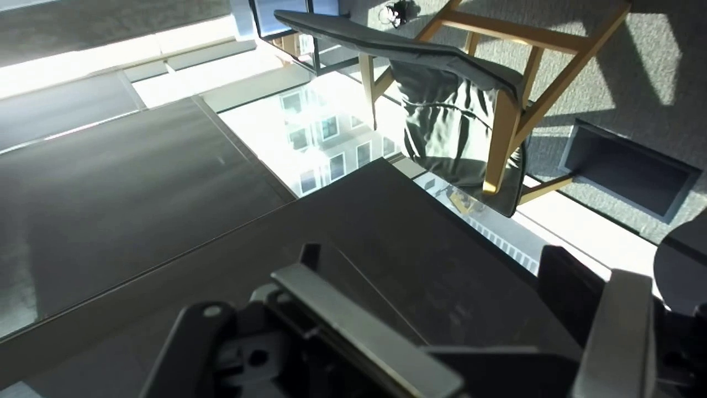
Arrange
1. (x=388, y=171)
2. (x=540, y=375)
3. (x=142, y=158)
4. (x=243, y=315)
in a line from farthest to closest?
(x=142, y=158) > (x=388, y=171) > (x=243, y=315) > (x=540, y=375)

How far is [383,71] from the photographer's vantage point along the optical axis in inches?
70.32

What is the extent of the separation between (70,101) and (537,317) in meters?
4.163

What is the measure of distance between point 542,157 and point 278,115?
2382 millimetres

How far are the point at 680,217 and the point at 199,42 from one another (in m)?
4.571

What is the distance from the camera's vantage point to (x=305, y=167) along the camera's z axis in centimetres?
362.7

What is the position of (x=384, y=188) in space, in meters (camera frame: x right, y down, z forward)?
(0.147, -0.065, 2.027)

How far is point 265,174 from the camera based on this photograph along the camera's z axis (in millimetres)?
2555

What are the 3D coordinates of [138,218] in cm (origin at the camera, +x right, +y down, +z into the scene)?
(-123.5, 9.6, 230.9)

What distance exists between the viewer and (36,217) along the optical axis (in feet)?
7.778

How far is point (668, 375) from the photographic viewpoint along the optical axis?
0.080m

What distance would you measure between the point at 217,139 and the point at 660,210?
260.8cm

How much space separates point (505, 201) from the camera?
1.581 meters

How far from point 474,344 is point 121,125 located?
3.077 m

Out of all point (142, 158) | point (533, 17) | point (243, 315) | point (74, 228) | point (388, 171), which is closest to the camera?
point (243, 315)

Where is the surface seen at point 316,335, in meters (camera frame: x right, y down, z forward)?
(-0.009, 0.031, 0.092)

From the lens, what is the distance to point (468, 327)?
142.9 cm

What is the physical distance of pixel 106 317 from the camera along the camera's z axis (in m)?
1.670

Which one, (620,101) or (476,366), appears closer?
(476,366)

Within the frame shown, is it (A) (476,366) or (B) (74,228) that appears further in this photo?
(B) (74,228)

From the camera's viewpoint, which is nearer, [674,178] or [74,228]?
[674,178]

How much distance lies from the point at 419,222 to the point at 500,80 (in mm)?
807

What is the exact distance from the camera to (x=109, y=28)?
9.348 feet
